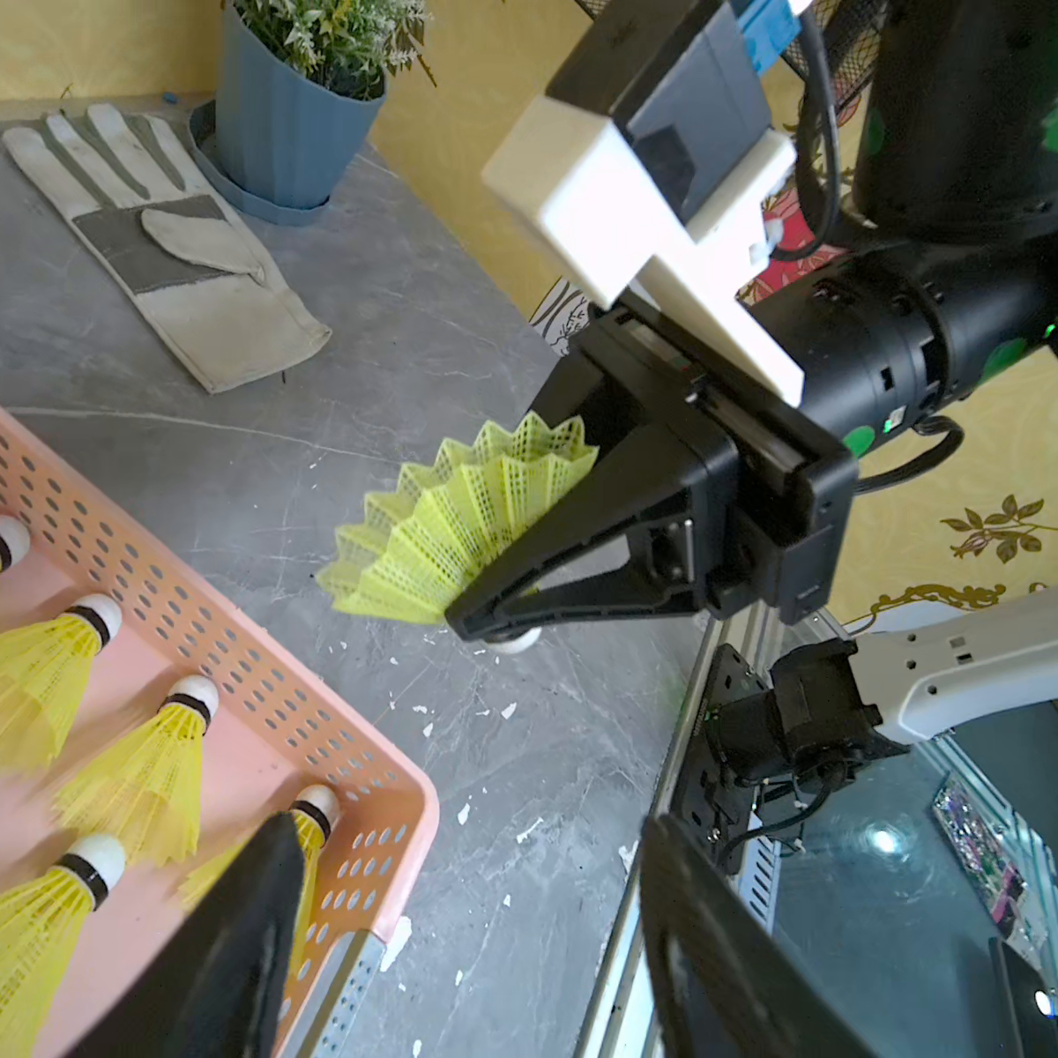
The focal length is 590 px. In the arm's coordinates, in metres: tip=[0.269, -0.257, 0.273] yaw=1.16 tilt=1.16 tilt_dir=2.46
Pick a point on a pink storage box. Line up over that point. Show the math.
Pink storage box: at (197, 587)
Where the gripper would land: (170, 924)
Gap right in the picture ~ -0.034 m (measured parallel to the ground, though from here the point appears right of the landing spot)
Gap up in the picture ~ 0.120 m
Picture right, in the arm's axes = (cos(yaw), sin(yaw)) = (cos(1.16), sin(1.16)) = (0.399, 0.917)
Picture up, in the arm's axes = (-sin(yaw), cos(yaw)) = (-0.917, 0.399)
Move = gap right * picture right + gap up * picture up = -0.034 * (0.399, 0.917) + 0.120 * (-0.917, 0.399) = (-0.124, 0.017) m
Target = tip + move = (0.269, -0.257) + (-0.124, 0.017) = (0.145, -0.240) m
Distance to move = sqrt((-0.124)**2 + 0.017**2) = 0.125 m
Lined up to begin with (within 0.02 m)? 0.125 >= 0.02, so no
